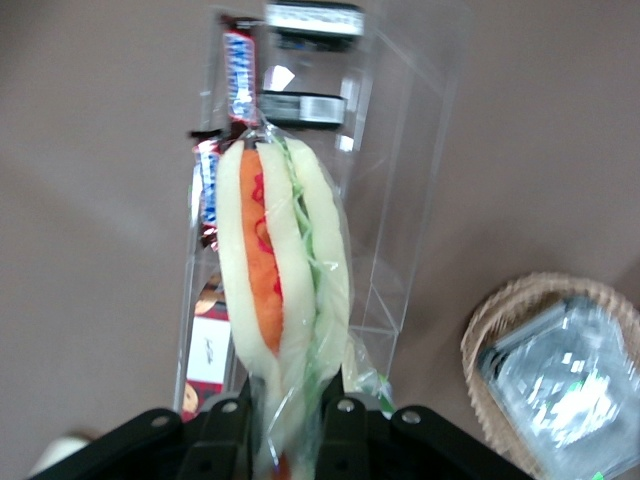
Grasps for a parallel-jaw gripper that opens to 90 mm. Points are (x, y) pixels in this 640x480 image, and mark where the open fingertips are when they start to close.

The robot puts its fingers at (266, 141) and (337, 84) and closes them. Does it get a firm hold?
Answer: Yes

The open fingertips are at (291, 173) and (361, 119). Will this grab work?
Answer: No

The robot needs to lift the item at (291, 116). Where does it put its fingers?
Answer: [[301, 142], [304, 84]]

